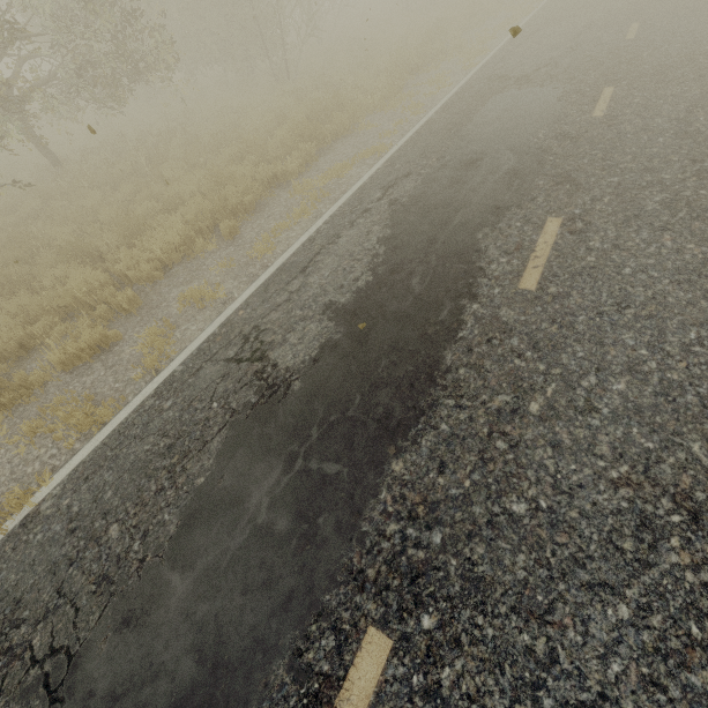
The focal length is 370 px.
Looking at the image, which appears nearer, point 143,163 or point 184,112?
point 143,163

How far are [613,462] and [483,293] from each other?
214 centimetres

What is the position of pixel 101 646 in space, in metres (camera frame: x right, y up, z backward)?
(-1.80, -2.08, -2.65)

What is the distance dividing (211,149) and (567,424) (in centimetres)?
1181

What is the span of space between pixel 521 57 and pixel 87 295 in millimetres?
12276

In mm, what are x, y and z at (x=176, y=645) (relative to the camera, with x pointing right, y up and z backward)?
(-1216, -1992, -2538)

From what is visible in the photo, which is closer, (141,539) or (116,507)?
(141,539)

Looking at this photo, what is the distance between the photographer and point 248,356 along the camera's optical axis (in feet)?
14.5

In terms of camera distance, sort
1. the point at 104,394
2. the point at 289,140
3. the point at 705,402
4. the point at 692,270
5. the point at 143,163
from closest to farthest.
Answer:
the point at 705,402
the point at 692,270
the point at 104,394
the point at 289,140
the point at 143,163

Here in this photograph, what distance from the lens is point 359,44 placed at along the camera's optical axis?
1619 cm

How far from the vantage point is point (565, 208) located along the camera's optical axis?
16.1 ft

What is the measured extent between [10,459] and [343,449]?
13.8 feet

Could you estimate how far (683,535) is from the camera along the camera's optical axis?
2.32 metres

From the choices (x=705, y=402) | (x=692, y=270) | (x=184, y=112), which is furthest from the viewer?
(x=184, y=112)

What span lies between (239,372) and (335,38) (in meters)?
23.4

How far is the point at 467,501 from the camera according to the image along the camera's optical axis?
8.92 feet

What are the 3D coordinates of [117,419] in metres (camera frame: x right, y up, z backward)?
(-2.72, -0.76, -4.29)

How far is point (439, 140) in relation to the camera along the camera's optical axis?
7.57m

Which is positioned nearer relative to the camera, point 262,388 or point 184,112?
point 262,388

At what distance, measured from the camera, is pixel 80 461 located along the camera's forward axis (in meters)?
3.99

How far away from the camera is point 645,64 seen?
7.75 m

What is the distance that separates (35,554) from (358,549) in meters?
2.96

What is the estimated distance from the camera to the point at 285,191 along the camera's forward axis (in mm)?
8094
